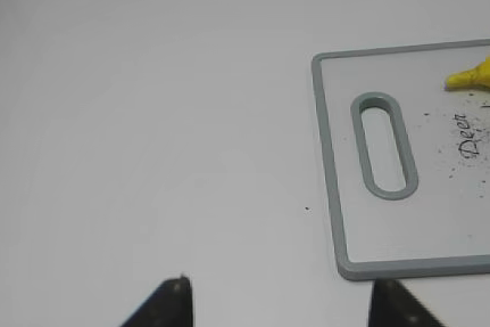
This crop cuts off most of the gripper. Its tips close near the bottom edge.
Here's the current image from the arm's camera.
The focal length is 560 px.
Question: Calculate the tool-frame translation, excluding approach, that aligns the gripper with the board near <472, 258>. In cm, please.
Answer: 13.0 to the right and 11.0 down

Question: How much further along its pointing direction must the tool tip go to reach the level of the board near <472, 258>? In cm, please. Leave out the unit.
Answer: 22.8

